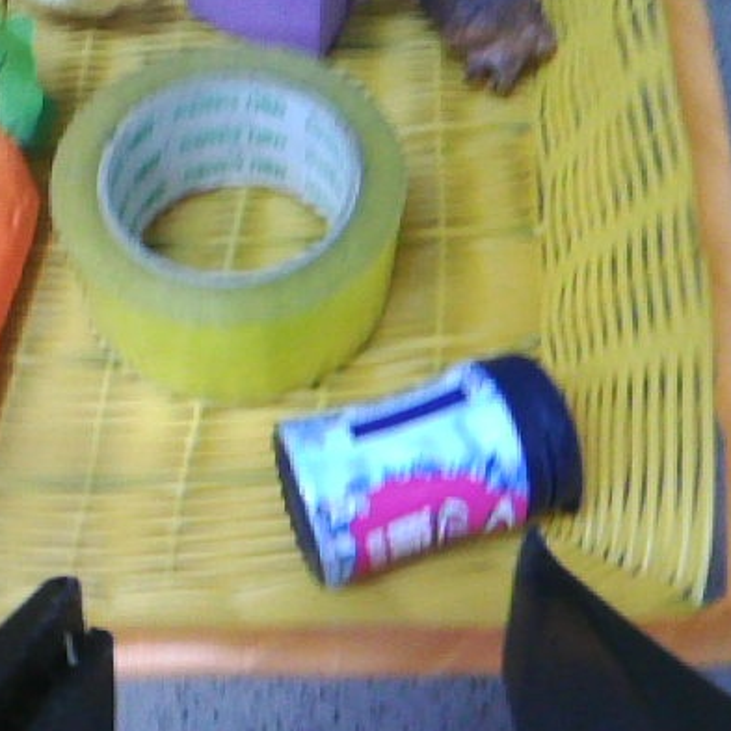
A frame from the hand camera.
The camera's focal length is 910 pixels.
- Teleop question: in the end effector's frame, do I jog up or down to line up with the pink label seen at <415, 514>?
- down
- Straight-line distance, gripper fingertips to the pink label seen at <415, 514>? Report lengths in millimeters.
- 129 millimeters
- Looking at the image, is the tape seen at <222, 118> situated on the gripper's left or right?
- left
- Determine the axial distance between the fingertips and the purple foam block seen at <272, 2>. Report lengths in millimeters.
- 276 millimeters
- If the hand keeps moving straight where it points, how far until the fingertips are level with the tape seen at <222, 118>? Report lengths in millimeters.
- 232 millimeters
